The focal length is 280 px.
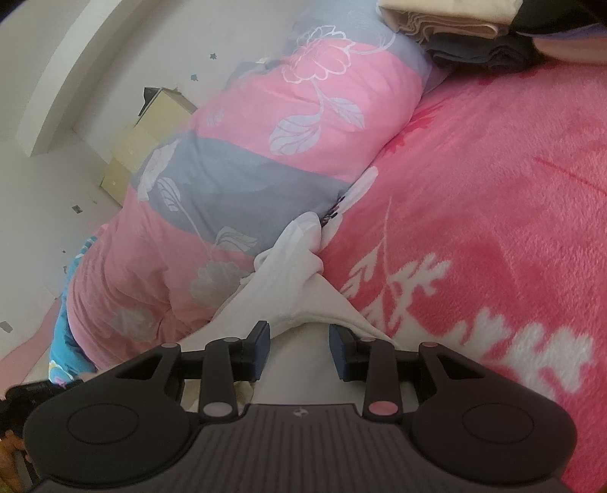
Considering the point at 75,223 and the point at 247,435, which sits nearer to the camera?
the point at 247,435

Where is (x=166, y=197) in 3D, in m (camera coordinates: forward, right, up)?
(0.346, -0.182, 0.084)

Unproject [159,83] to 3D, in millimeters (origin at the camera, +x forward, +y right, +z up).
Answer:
(1997, -1301, 1615)

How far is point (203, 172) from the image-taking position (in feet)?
1.083

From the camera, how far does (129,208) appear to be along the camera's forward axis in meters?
0.381

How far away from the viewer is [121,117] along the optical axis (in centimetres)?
208.3

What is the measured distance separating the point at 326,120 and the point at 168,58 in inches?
103.12

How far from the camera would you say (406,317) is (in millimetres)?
129

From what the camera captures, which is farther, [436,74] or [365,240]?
[436,74]

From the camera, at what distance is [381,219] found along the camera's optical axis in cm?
23.2

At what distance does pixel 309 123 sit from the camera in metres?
0.309

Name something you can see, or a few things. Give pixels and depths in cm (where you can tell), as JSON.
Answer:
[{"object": "rolled duvet", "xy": [265, 151], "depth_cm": 31.7}, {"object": "garment", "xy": [296, 273]}, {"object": "pink blanket", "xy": [493, 189], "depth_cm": 13.3}]

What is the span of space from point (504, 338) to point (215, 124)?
39.7 centimetres

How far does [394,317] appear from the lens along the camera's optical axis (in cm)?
13.6

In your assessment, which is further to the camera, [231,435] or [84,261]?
[84,261]

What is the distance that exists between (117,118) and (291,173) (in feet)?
9.182

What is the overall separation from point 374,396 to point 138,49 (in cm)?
306.9

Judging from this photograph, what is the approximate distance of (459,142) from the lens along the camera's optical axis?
0.699 feet
